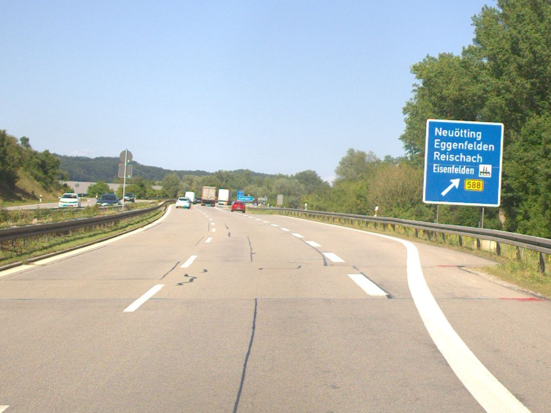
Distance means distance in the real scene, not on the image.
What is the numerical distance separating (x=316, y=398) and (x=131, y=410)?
1.54 m

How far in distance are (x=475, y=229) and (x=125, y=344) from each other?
3096cm

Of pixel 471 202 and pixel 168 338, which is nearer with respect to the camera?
pixel 168 338

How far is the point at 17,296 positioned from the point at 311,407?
12.6 metres

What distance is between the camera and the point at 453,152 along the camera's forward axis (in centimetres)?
6360

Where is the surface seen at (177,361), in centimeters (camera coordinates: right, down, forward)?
(-93, 146, 1342)

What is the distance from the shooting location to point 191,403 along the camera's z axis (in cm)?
1060

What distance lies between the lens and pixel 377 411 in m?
10.3

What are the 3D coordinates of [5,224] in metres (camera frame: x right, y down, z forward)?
(-6.59, 0.44, 34.71)

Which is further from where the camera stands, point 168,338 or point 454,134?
point 454,134

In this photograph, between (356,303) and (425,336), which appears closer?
(425,336)

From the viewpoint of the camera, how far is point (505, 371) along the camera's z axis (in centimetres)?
1252

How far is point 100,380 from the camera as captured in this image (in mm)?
12051

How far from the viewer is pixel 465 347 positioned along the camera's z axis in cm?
1461

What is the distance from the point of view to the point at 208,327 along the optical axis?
667 inches

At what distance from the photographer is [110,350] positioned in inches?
565

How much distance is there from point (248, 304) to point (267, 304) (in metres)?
0.28

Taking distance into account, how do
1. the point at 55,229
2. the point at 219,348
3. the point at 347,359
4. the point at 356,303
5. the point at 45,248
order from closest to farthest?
the point at 347,359, the point at 219,348, the point at 356,303, the point at 45,248, the point at 55,229

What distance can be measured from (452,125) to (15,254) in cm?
3360

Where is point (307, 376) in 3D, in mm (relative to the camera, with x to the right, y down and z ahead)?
(272, 1457, 12130)

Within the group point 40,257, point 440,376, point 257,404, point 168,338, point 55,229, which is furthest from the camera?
point 55,229

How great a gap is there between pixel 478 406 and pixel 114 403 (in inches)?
107

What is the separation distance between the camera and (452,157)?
6339 cm
